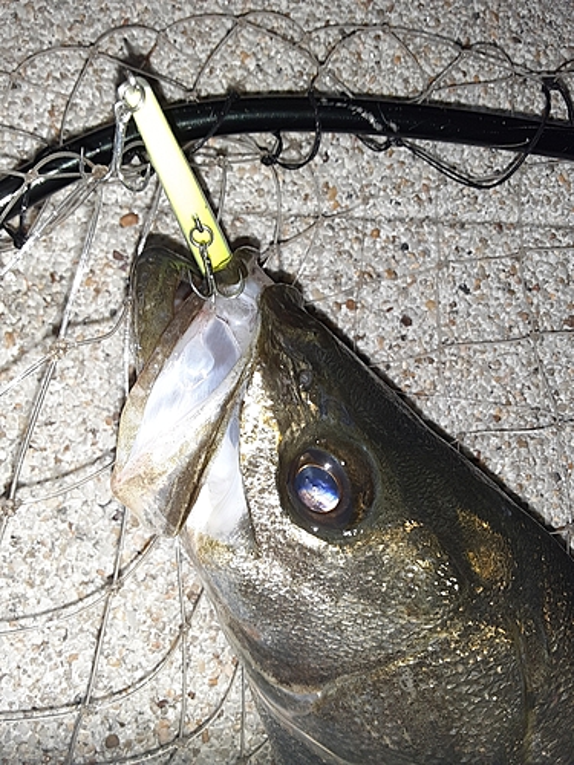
(1) Along its longest axis, how long is the yellow lure at 176,176?
a: 15 cm
b: 32 cm
c: 69 cm
d: 7 cm
Solution: d
(2) To grasp the yellow lure at 176,176, what opening width is needed? Roughly is fine.
Solution: 1 cm.
